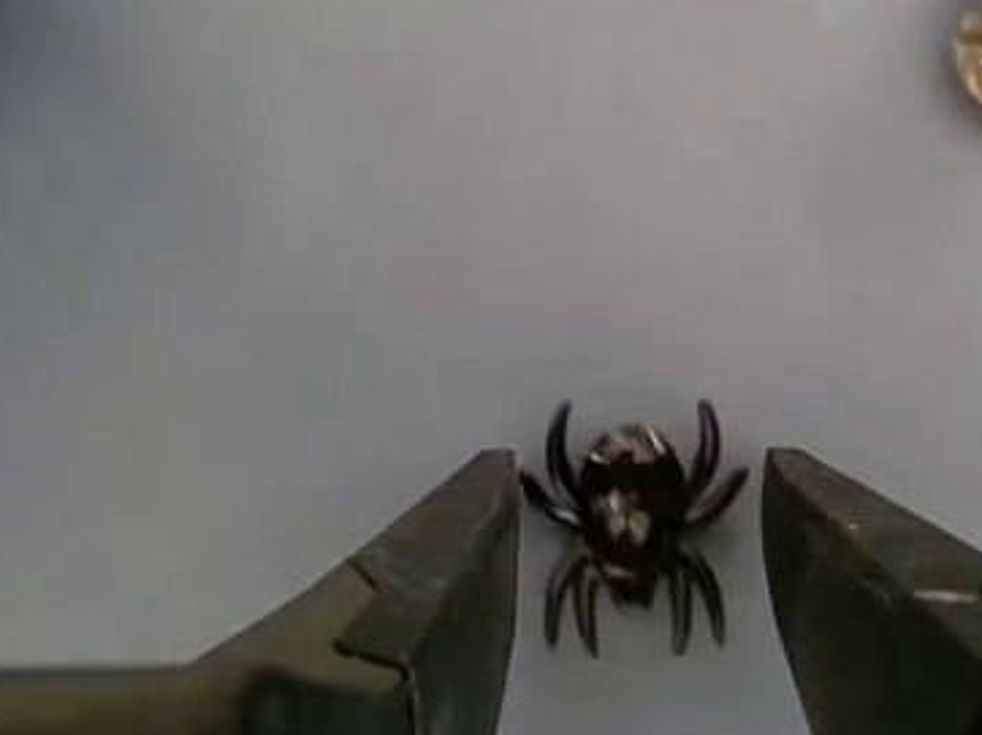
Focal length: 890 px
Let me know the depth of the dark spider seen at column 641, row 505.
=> 11.2 cm
